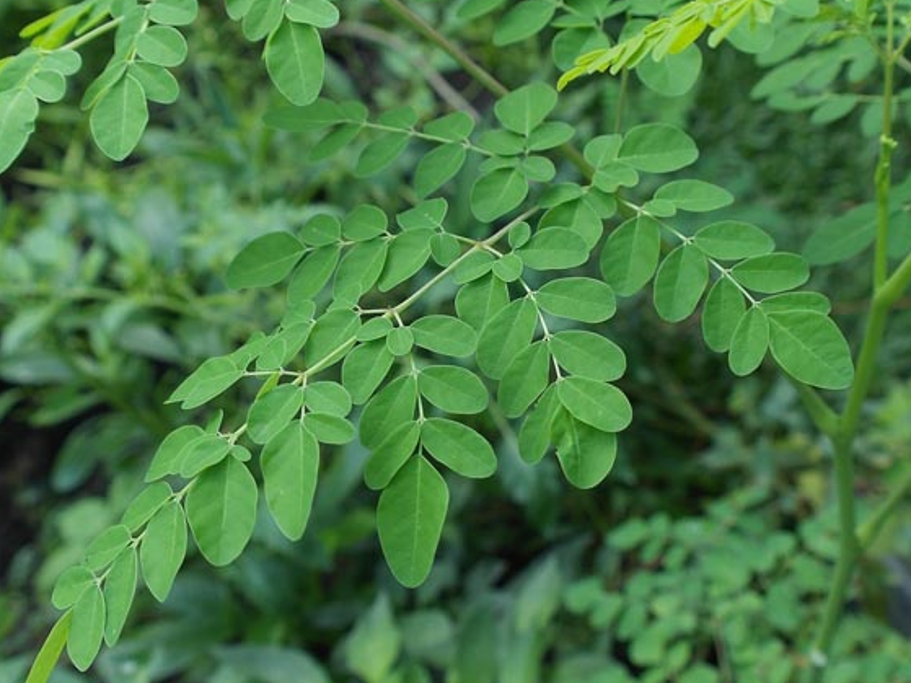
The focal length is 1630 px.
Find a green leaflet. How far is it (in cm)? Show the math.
Location: (413, 520)
Opposite edges: (404, 586), (419, 457)
Apparent size = √((419 − 404)² + (586 − 457)²) = 130 px
Real size ≈ 2.2 cm
Distance = focal length × real size ÷ apparent size = 1630 × 2.2 ÷ 130 = 27.6 cm
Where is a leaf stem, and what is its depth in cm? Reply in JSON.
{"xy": [884, 160], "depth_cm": 31.5}
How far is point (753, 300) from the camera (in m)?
0.297
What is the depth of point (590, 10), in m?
0.343
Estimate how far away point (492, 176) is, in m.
0.318
